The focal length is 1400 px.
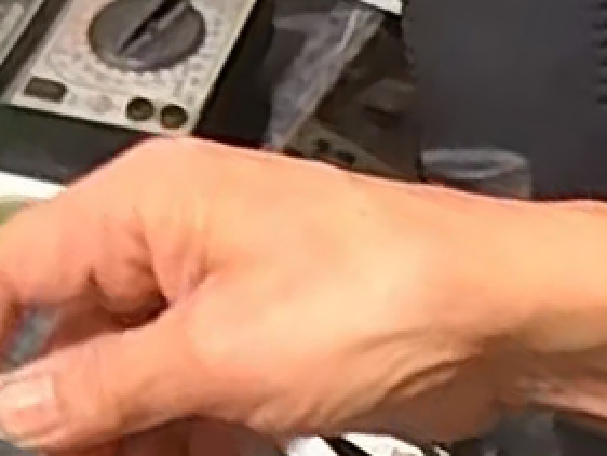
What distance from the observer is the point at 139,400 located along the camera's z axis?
308 mm

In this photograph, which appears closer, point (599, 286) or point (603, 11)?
point (599, 286)

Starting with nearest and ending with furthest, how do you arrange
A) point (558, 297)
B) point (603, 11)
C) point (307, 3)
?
point (558, 297), point (603, 11), point (307, 3)

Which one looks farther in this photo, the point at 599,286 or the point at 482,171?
the point at 482,171

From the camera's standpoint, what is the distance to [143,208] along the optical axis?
313 millimetres

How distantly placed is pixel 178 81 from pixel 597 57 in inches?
6.55

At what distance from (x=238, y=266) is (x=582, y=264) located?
7.1cm

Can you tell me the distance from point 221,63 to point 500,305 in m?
0.265

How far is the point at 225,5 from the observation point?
1.833 ft

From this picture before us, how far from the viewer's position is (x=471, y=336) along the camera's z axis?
0.970 feet

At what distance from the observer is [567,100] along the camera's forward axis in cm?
58.3

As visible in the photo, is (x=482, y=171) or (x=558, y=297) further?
(x=482, y=171)

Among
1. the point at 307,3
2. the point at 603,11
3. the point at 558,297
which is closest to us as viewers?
the point at 558,297

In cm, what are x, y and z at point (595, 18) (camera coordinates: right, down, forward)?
(11.2, -8.1, 56.4)

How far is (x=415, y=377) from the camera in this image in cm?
29.6

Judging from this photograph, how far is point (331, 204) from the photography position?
0.997 feet

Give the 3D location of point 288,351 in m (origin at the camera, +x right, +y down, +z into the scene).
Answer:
(-0.003, 0.026, 0.293)

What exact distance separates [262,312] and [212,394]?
0.069 feet

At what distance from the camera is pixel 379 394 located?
0.296 m

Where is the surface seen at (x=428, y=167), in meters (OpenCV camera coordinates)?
(0.053, -0.026, 0.613)

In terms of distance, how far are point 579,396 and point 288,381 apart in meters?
0.068

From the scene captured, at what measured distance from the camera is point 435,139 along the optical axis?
0.609 meters

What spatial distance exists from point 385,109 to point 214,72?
11.49 inches
